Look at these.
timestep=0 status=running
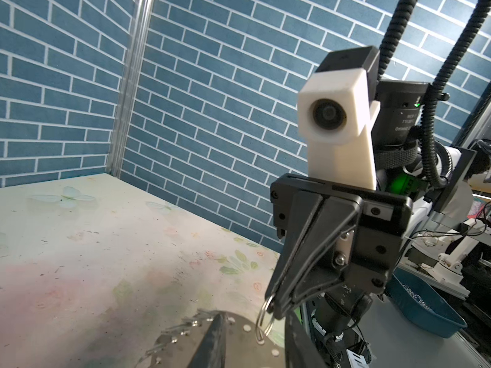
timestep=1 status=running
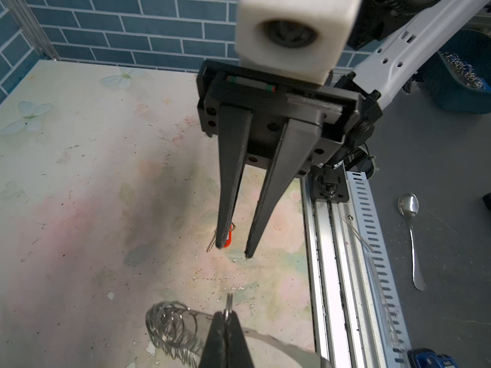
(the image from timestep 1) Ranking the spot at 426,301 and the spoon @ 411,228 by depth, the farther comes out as the spoon @ 411,228.
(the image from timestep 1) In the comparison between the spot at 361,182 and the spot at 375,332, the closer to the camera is the spot at 375,332.
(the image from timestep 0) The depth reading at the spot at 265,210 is 698 mm.
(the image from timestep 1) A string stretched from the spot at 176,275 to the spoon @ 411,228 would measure 421 mm.
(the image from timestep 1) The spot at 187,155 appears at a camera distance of 422 mm.
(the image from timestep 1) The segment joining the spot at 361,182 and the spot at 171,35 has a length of 567 mm.
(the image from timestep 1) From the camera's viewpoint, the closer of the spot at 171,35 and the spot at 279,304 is the spot at 279,304.
